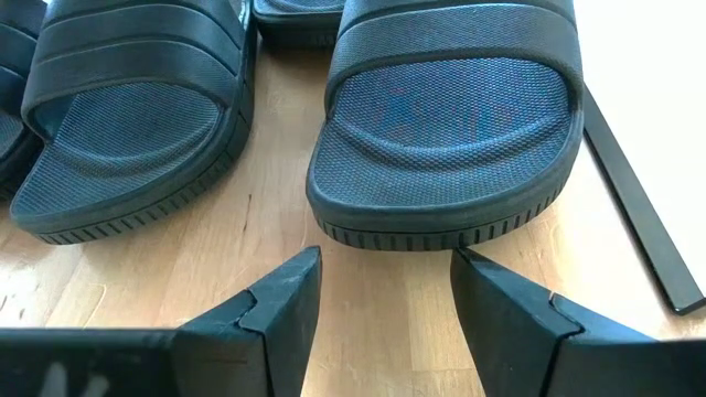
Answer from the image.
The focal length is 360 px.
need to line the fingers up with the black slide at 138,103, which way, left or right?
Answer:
left
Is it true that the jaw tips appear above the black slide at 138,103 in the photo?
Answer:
no
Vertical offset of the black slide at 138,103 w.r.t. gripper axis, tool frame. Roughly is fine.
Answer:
up 42 mm
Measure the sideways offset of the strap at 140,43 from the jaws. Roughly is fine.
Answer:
left 99 mm
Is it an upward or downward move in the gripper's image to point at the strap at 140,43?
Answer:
up
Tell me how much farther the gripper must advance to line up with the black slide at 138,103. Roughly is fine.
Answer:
84 mm
